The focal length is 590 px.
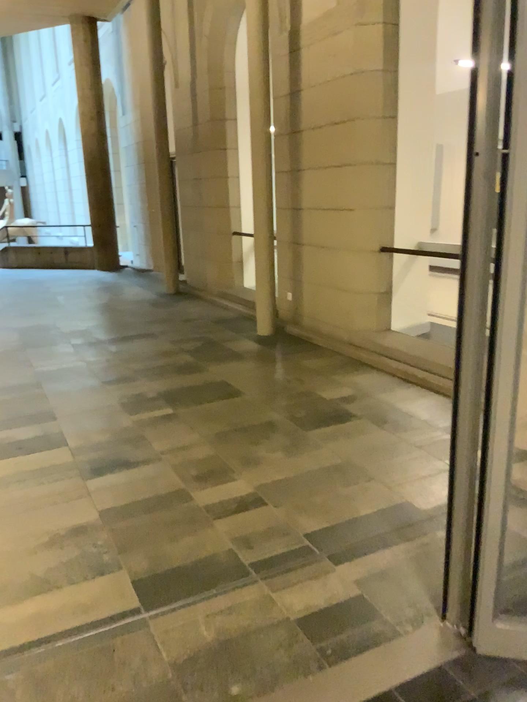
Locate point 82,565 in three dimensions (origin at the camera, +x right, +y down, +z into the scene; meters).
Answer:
(-0.75, 0.92, 2.44)

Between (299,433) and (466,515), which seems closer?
(466,515)

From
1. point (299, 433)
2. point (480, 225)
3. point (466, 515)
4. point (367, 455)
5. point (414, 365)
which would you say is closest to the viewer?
point (480, 225)

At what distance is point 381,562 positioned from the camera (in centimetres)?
239

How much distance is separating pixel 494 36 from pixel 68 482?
9.12ft

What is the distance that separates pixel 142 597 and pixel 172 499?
745mm

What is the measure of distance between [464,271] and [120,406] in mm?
3060

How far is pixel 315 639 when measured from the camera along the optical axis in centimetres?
198

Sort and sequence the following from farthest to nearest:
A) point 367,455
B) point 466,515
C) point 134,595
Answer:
point 367,455 > point 134,595 > point 466,515

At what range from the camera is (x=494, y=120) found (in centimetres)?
156

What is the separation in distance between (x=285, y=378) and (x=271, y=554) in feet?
7.46

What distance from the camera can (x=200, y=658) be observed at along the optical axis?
1.91 metres

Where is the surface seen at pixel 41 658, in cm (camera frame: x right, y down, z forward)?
(-73, 105, 195)

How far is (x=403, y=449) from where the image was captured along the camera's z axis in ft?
11.2

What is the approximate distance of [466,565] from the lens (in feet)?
6.53

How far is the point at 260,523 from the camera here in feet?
8.86

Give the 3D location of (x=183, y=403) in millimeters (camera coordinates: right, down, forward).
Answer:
(-563, 430, 4219)

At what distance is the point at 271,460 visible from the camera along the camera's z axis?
10.9 ft

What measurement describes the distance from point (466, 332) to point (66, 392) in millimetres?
3558

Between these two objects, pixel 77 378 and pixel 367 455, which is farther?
pixel 77 378

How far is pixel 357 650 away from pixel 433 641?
0.87 feet

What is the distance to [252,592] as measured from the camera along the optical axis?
2.23 m
